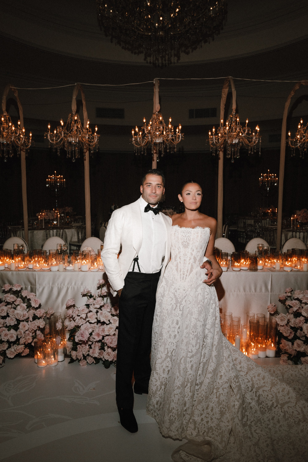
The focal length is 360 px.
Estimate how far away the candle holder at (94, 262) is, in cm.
409.3
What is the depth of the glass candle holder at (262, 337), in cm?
362.6
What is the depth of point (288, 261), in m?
3.985
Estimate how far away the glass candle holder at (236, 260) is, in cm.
410.7
